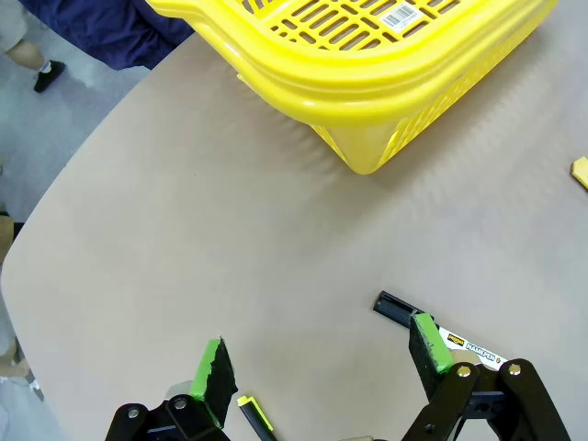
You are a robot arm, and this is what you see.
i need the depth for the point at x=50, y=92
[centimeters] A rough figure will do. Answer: 162 centimeters
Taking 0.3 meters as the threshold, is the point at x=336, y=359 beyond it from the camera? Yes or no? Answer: No
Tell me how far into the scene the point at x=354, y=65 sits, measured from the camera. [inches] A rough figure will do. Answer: 4 inches
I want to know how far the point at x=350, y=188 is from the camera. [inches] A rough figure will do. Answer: 10 inches
